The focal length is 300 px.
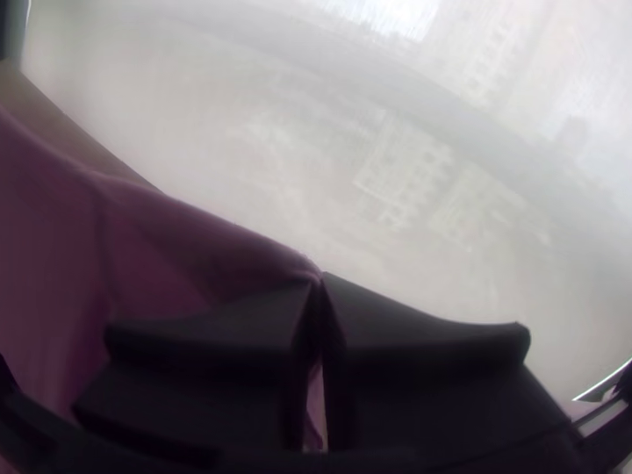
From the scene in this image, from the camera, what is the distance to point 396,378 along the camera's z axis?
1.58 inches

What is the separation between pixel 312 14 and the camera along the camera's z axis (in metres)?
0.284

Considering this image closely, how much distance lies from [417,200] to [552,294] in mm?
252

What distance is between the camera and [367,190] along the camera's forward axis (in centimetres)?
34.9

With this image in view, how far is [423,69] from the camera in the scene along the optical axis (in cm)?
28.2

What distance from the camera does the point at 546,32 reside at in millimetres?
206

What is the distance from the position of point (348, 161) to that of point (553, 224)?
0.278 meters

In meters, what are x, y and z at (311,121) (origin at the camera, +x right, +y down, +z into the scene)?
(-0.006, -0.134, 0.335)

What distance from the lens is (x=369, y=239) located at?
0.356m

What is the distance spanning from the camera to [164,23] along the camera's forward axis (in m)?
0.327

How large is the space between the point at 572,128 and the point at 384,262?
29.1cm

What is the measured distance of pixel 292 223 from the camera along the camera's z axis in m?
0.336

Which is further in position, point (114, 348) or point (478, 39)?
point (478, 39)

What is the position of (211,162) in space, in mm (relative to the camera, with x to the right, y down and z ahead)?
(-129, -89, 349)

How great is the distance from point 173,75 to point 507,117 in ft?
1.482

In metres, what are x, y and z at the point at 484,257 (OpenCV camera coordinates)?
(0.213, 0.031, 0.340)

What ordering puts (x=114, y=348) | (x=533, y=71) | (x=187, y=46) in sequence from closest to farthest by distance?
(x=114, y=348) → (x=533, y=71) → (x=187, y=46)

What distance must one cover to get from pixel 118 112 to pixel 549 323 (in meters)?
0.710

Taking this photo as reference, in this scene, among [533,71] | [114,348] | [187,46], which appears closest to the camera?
[114,348]

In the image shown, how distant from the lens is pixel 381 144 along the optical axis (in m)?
0.325

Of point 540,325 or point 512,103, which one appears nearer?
point 512,103

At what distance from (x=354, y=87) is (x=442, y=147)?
12.2 cm
